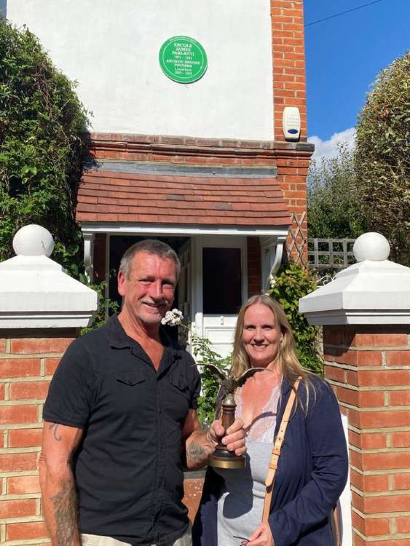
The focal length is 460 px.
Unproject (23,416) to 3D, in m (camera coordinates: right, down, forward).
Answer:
(-0.80, 0.63, 2.00)

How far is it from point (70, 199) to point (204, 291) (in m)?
2.07

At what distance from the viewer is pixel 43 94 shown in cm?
508

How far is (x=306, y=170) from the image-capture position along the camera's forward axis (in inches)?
241

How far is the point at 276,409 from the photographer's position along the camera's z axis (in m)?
1.76

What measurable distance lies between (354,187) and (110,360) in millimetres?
11051

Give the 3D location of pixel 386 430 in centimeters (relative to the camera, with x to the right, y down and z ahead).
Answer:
(83, 72, 209)

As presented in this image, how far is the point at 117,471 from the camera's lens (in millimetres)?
1567

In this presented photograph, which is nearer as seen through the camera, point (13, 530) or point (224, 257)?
point (13, 530)

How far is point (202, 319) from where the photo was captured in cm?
598

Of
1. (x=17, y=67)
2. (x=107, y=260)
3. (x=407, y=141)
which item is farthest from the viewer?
(x=407, y=141)

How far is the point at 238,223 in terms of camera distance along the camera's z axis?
17.3 feet

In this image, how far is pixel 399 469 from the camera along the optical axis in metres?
2.09

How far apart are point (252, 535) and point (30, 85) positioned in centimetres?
505

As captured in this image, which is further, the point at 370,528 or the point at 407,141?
the point at 407,141

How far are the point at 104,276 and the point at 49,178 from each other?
56.7 inches

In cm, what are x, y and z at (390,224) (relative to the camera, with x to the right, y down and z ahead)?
(353, -93, 867)

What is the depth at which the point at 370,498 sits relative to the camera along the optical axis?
2.05 metres

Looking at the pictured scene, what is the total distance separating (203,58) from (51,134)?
7.71ft

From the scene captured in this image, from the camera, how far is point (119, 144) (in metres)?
5.75

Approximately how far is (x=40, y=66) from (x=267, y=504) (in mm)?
5123

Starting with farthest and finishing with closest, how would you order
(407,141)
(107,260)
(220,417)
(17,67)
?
1. (407,141)
2. (107,260)
3. (17,67)
4. (220,417)

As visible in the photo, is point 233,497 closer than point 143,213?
Yes
